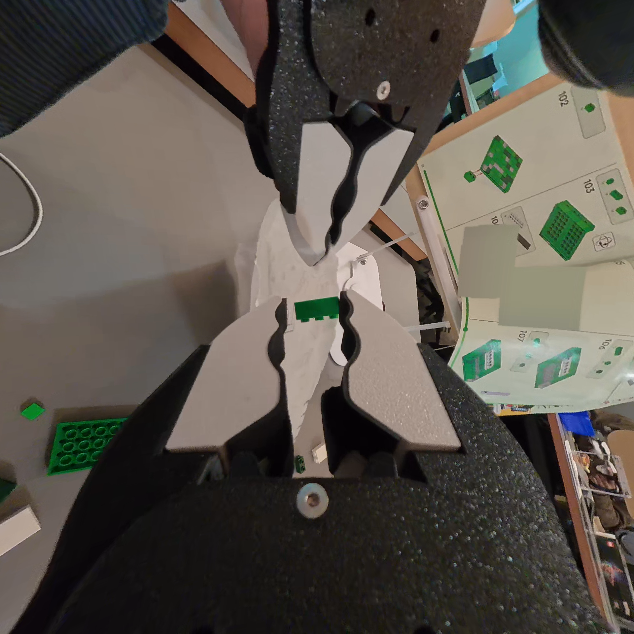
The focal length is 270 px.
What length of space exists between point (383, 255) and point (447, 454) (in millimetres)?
573

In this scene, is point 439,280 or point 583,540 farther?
point 583,540

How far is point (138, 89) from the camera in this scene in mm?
274

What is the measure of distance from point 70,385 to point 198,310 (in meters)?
0.112

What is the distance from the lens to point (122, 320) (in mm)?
223

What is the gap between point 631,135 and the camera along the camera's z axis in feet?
0.865

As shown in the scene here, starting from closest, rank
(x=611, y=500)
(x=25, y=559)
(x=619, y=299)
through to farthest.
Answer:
1. (x=25, y=559)
2. (x=619, y=299)
3. (x=611, y=500)

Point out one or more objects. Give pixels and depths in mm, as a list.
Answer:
- bag [274, 261]: 170 mm
- green plate [82, 446]: 188 mm
- small green brick [316, 309]: 141 mm
- open instruction booklet [548, 240]: 301 mm

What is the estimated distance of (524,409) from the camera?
364 mm

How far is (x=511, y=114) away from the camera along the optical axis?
0.296 m

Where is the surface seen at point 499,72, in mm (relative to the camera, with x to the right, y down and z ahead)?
(2838, -3801, 4130)

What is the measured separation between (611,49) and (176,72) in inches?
16.08

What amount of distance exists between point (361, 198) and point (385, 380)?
0.108m

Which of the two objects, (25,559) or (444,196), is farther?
(444,196)

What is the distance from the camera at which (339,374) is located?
0.404 meters

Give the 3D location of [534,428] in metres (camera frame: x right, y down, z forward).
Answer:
(1.058, 0.540, 1.292)

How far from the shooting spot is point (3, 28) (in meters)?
0.107

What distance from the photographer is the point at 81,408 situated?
0.638ft
